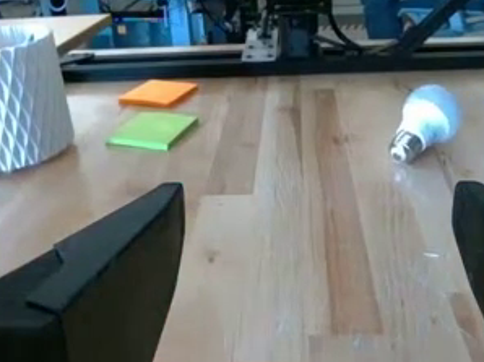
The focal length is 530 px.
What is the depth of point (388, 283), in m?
0.329
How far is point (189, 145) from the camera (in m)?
0.540
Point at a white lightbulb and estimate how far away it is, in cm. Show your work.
Location: (431, 116)
Endpoints: (403, 118), (453, 135)
Size in the image = √((453 - 403)² + (135 - 118)²) = 53 px
Real size ≈ 4.9 cm
Depth = focal length · real size / size in the image = 530 · 4.9 / 53 = 49.0 cm
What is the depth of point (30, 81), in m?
0.484
